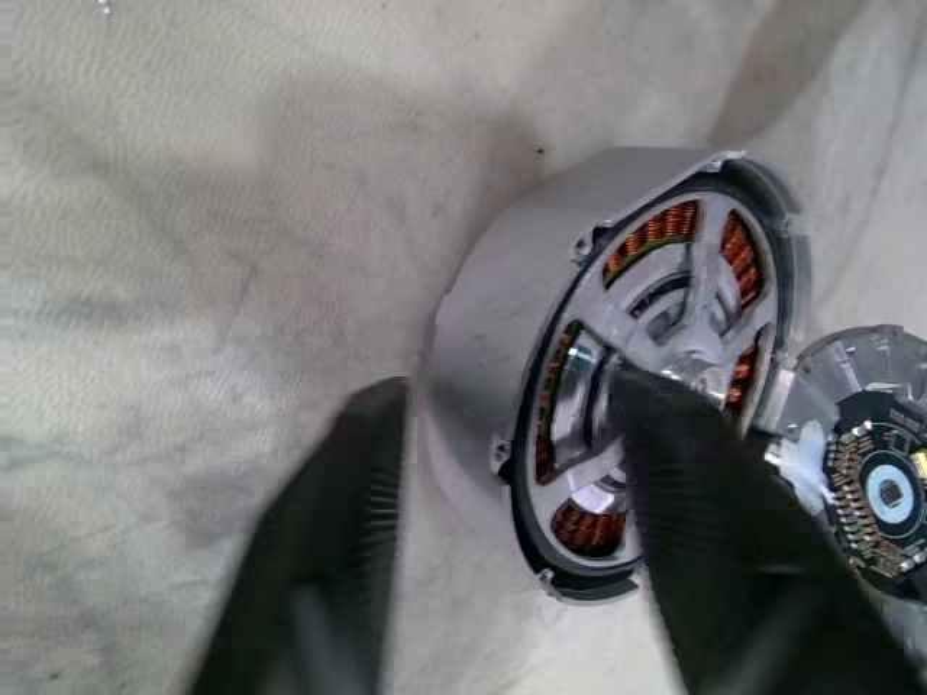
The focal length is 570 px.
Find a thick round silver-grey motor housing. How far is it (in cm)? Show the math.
Location: (661, 259)
Opposite edges: (468, 518), (761, 167)
Size in the image = √((761 - 468)² + (518 - 167)²) = 457 px
True size ≈ 9.4 cm
Distance = focal length · true size / size in the image = 570 · 9.4 / 457 = 11.7 cm
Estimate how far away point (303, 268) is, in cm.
10.1
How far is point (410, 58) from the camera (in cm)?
10.1
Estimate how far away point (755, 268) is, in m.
0.134
